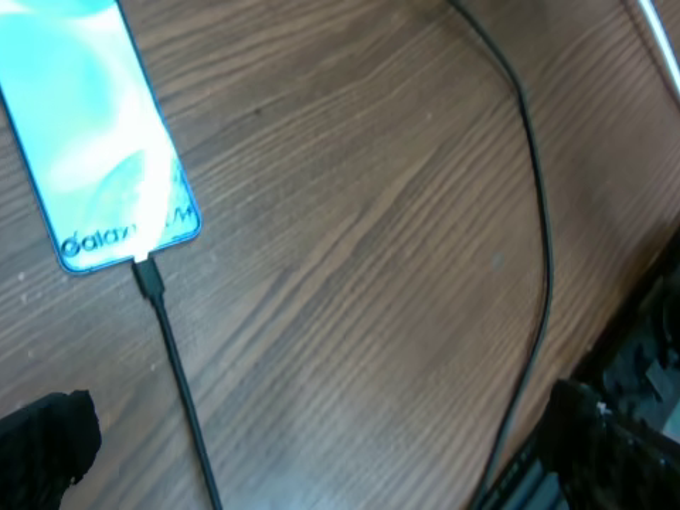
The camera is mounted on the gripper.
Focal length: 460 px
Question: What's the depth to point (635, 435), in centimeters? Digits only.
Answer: 7.3

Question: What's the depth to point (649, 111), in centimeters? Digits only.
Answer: 47.8

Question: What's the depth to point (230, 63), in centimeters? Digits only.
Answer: 28.7

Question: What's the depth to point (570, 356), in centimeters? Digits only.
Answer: 37.4

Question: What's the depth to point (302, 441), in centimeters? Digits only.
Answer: 26.9

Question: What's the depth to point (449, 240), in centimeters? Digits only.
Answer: 34.1

